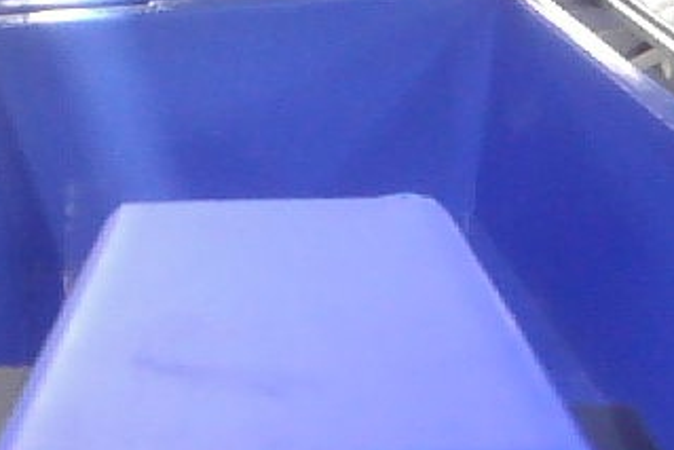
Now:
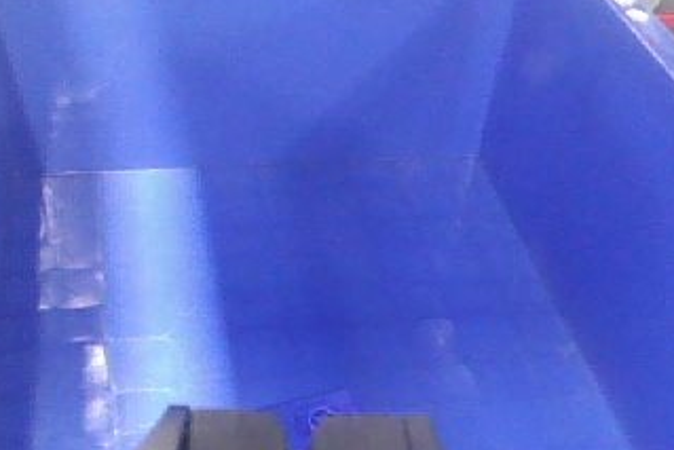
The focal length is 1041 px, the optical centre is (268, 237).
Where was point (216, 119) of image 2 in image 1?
[222, 196]
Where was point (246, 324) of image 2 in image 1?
hidden
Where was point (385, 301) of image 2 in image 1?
hidden
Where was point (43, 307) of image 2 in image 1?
hidden
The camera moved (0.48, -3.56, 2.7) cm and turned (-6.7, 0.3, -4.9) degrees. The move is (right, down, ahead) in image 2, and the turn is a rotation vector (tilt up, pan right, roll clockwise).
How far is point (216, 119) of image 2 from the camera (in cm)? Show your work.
In image 1: (222, 196)
Lens distortion: small
Without the rotation = (222, 196) rotated by (6.7, -0.3, 4.9) degrees = (225, 69)
Shift in y = 69 - 119 = -50 px
Pixels from centre = 69 - 237 = -168 px
Depth = (focal length · move down - pixels from centre · move ahead) / shift = (1041 · (-3.56) - (-168) · 2.7) / (-50) = (-3705.96 - (-453.6)) / (-50) = -3252.36 / (-50) = 65.0 cm
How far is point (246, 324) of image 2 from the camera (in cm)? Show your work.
In image 1: hidden, so can't triangulate
Estimated depth ≈ 56.3 cm
